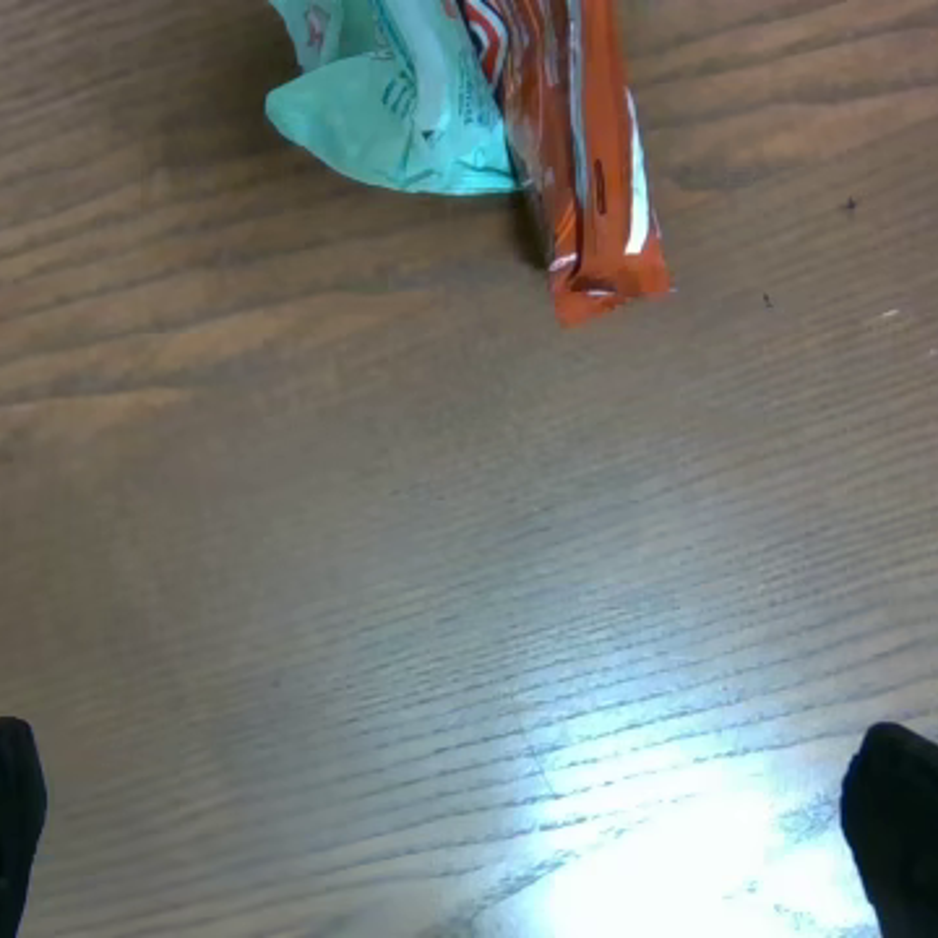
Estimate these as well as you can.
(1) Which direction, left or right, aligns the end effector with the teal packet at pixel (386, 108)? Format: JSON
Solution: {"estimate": "left"}
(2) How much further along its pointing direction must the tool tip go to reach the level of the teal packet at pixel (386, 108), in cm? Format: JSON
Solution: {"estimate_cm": 17.1}
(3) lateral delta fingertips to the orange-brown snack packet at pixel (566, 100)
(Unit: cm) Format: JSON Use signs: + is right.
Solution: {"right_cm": 3.6}
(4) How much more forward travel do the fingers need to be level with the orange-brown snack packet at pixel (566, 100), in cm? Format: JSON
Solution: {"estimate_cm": 18.1}
